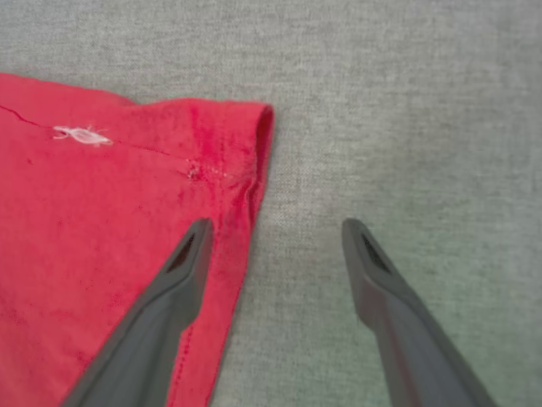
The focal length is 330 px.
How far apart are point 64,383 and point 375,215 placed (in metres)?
0.14

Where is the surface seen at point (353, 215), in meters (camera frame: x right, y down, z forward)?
(0.028, 0.004, 0.113)

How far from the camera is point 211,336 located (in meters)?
0.12

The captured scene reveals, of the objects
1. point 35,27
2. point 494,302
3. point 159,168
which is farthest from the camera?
point 35,27

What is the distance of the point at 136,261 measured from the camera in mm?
126

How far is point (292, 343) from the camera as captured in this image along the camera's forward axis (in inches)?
4.49

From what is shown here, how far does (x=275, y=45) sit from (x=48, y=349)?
0.15 metres

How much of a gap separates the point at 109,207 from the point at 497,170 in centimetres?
14.1

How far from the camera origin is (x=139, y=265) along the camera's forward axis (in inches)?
4.93

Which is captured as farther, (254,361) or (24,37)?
(24,37)

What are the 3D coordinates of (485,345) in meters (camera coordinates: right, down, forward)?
(0.069, 0.045, 0.102)

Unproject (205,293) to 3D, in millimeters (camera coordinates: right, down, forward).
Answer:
(-24, 33, 120)

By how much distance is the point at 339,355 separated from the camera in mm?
111

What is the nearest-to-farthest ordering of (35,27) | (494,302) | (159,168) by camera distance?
(494,302) < (159,168) < (35,27)

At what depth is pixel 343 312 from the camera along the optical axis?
111 millimetres

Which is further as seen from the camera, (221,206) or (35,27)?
(35,27)

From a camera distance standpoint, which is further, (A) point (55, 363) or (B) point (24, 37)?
(B) point (24, 37)

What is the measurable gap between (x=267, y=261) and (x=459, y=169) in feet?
0.24

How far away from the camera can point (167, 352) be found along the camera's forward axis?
0.230 ft

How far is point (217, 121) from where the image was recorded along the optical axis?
0.378 ft

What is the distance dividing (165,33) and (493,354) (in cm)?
16.9

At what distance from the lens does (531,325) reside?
0.326ft

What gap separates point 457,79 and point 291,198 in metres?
0.07
